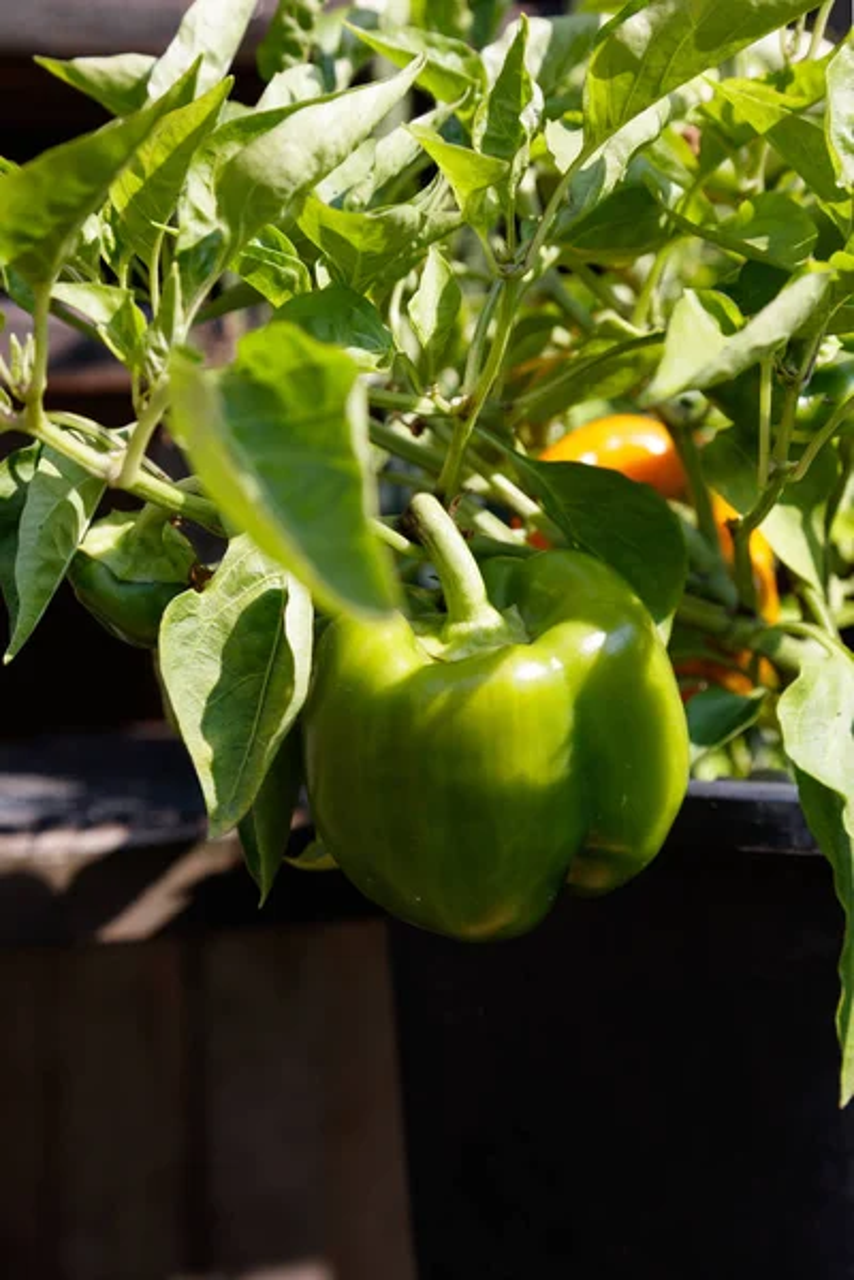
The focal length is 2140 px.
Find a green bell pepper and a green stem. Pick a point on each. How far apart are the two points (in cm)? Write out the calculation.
Green bell pepper: pixel (496, 739), depth ≈ 46.9 cm
Green stem: pixel (481, 391), depth ≈ 46.1 cm
Gap across the image ≈ 7.6 cm
Depth gap = 46.9 − 46.1 = 0.8 cm
Total distance = √(gap across the image² + depth gap²) = √(7.6² + 0.8²) = 7.6 cm
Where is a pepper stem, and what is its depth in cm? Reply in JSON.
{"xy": [457, 577], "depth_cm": 48.7}
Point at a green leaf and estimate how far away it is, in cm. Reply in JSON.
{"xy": [238, 675], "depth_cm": 45.5}
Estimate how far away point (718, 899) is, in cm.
54.8
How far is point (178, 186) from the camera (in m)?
0.432
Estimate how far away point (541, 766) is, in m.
0.477
